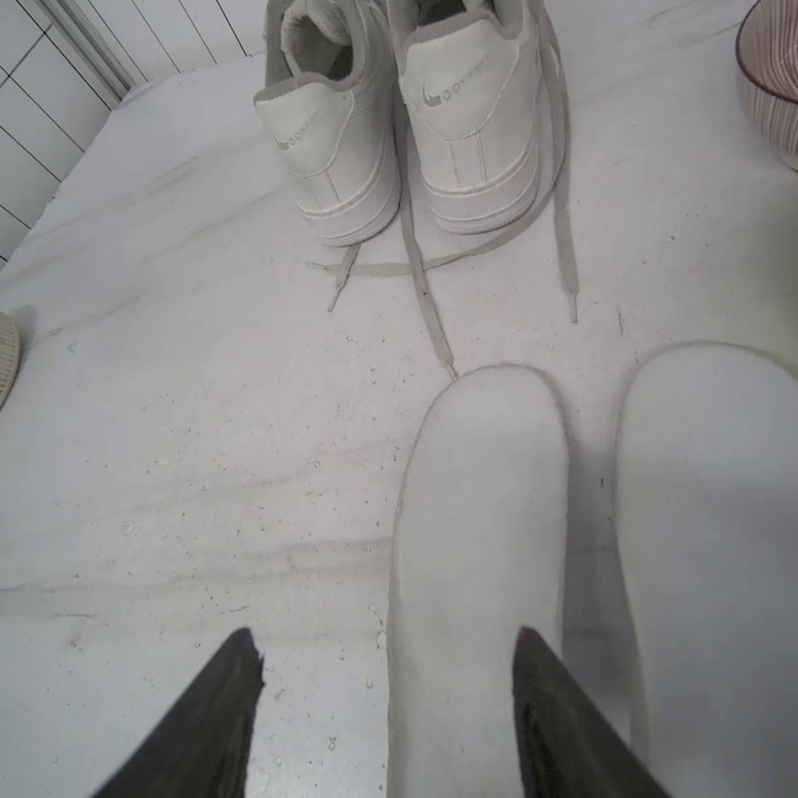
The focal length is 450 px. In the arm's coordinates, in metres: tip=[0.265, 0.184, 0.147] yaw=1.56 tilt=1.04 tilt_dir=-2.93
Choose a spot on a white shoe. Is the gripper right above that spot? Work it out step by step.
White shoe: pixel (323, 104)
Going straight down, the gripper lands at: (481, 670)
Offset right in the image ≈ -0.051 m
Offset up in the image ≈ 0.274 m
Image right, in the arm's axes = (cos(yaw), sin(yaw)) = (cos(1.56), sin(1.56)) = (0.011, 1.000)
Image up, in the arm's axes = (-sin(yaw), cos(yaw)) = (-1.000, 0.011)
Move = offset right × image right + offset up × image up = -0.051 × (0.011, 1.000) + 0.274 × (-1.000, 0.011) = (-0.275, -0.048) m
New position = tip + move = (0.265, 0.184) + (-0.275, -0.048) = (-0.010, 0.136) m
Distance to move = √((-0.275)² + (-0.048)²) = 0.279 m
Lined up (within 0.02 m)? 0.279 ≥ 0.02, so no
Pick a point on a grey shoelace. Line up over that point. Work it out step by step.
Grey shoelace: pixel (562, 173)
Going straight down, the gripper lands at: (481, 670)
Offset right in the image ≈ 0.083 m
Offset up in the image ≈ 0.281 m
Image right, in the arm's axes = (cos(yaw), sin(yaw)) = (cos(1.56), sin(1.56)) = (0.011, 1.000)
Image up, in the arm's axes = (-sin(yaw), cos(yaw)) = (-1.000, 0.011)
Move = offset right × image right + offset up × image up = 0.083 × (0.011, 1.000) + 0.281 × (-1.000, 0.011) = (-0.280, 0.086) m
New position = tip + move = (0.265, 0.184) + (-0.280, 0.086) = (-0.015, 0.270) m
Distance to move = √((-0.280)² + 0.086²) = 0.293 m
Lined up before the move (within 0.02 m)? 0.293 ≥ 0.02, so no
